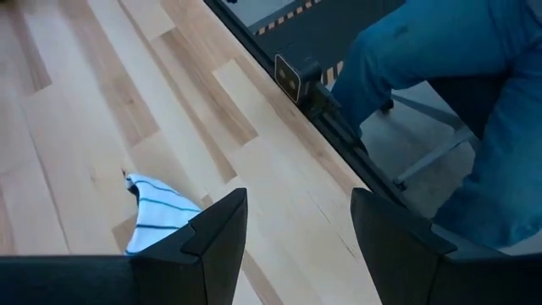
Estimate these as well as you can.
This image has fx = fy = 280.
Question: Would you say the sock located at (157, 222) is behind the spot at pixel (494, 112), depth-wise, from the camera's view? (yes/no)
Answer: No

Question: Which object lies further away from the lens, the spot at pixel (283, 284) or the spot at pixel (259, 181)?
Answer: The spot at pixel (259, 181)

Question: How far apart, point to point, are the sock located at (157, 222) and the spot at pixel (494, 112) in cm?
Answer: Around 71.3 cm

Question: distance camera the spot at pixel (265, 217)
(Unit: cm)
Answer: Around 26.7 cm

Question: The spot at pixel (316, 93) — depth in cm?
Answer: Around 28.0 cm

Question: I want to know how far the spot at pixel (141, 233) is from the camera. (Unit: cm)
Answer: Around 21.4 cm

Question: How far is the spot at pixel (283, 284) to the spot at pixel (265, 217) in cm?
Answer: Around 6.2 cm

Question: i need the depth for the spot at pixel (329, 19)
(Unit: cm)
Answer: Around 143.6 cm

